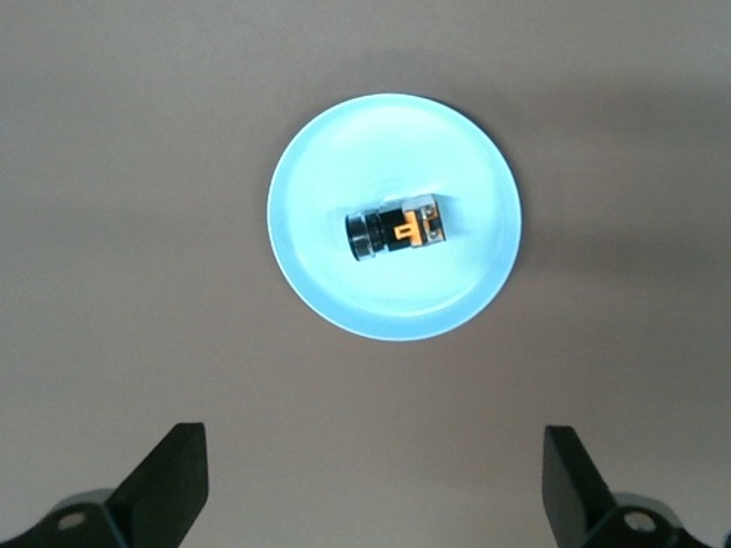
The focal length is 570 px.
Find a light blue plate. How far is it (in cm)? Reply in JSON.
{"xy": [375, 149], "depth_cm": 41.2}
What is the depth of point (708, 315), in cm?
43.0
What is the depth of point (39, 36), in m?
0.419
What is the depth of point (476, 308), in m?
0.428
